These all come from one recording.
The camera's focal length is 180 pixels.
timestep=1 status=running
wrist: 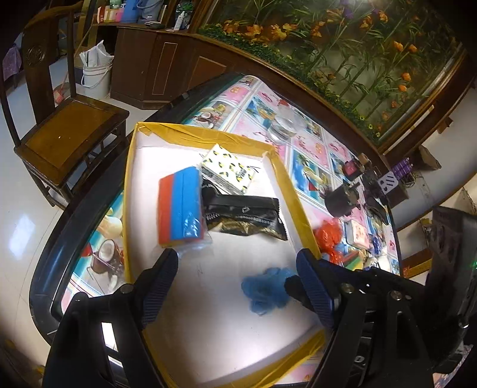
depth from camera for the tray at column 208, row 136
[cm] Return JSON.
{"result_cm": 25.7}
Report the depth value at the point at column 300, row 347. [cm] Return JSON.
{"result_cm": 16.7}
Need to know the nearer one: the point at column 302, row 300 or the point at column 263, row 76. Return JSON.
{"result": "point at column 302, row 300"}
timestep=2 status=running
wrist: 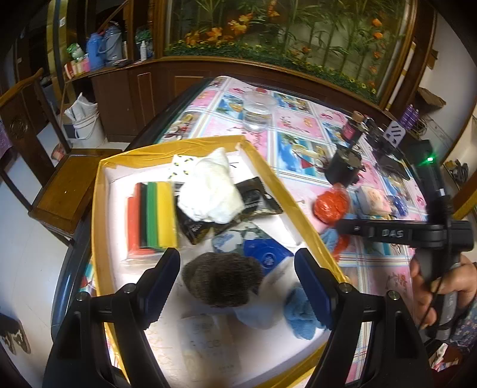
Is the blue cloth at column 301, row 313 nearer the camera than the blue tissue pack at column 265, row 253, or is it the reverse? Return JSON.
{"result": "blue cloth"}
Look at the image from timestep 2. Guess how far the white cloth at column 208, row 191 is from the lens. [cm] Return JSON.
{"result_cm": 18.1}
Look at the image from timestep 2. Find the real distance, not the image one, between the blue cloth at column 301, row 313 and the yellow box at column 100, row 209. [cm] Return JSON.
{"result_cm": 24.5}
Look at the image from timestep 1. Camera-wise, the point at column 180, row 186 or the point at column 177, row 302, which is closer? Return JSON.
{"result": "point at column 177, row 302"}
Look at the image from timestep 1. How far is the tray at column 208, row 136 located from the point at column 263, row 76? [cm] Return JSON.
{"result_cm": 115.6}
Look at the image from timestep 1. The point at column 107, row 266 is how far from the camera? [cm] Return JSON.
{"result_cm": 14.6}
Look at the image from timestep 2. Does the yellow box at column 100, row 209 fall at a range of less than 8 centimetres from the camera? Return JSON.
{"result": false}
